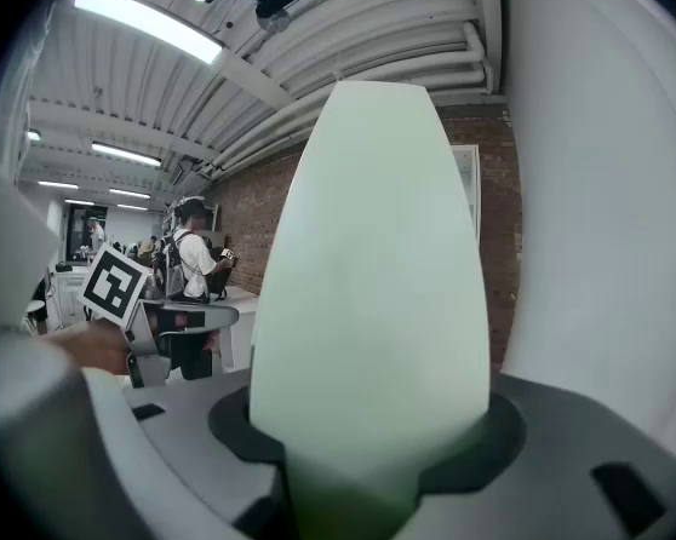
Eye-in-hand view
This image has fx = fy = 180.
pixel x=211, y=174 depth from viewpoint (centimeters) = 264.9
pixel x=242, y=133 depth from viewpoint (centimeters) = 205.7
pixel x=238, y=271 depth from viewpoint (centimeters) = 241.6
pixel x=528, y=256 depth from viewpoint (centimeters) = 71.4
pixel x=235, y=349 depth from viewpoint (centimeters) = 141.4
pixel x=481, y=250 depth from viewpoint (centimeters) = 93.7
